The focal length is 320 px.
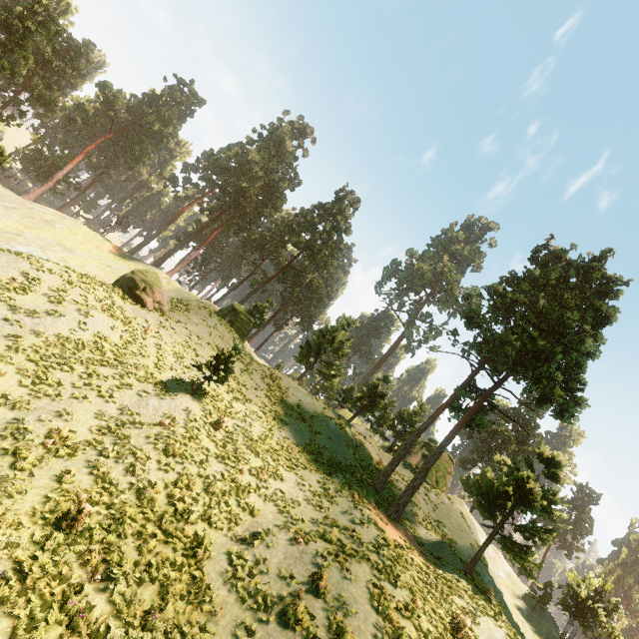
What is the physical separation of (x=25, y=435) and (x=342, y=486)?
1431cm

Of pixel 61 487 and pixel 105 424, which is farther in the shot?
pixel 105 424

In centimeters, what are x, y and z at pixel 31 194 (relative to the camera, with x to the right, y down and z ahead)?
(-4615, -2008, 5119)

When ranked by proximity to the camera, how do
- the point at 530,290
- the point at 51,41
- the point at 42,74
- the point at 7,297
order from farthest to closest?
1. the point at 42,74
2. the point at 51,41
3. the point at 530,290
4. the point at 7,297

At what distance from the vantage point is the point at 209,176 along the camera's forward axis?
5956cm

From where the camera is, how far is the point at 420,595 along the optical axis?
40.5ft

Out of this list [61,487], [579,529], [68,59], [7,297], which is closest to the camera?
[61,487]

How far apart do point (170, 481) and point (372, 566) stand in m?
8.14

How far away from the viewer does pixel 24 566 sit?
7.11 meters

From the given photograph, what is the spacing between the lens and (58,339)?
623 inches

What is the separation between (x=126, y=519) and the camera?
365 inches

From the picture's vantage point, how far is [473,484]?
61.0ft

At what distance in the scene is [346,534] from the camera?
1342cm

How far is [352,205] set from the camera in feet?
179

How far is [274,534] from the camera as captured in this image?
11.5m

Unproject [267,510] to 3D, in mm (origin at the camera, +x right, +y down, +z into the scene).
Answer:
(-2188, 7981, 13336)

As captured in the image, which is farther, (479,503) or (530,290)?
(530,290)

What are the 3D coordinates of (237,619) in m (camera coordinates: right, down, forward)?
(-2.18, 7.95, 8.46)

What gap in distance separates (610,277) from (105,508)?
31.9 m

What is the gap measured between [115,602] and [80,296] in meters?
17.4

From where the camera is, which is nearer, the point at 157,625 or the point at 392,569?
the point at 157,625

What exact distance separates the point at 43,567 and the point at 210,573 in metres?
4.09

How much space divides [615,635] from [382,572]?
45369 millimetres
